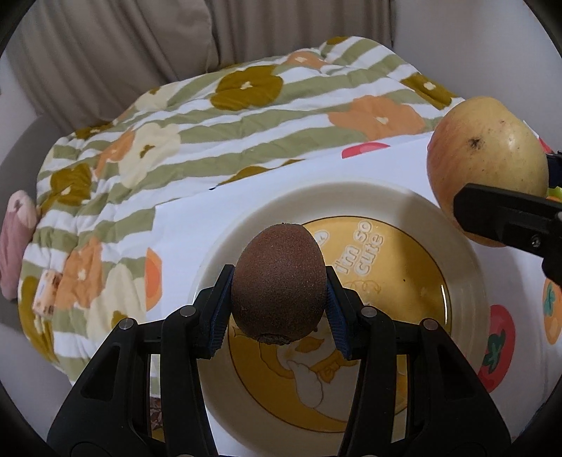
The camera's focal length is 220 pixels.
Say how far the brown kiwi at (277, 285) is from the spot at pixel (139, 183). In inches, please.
I get 24 inches.
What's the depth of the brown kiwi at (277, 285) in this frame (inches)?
Roughly 3 inches.
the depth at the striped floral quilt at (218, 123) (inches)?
The depth is 23 inches.
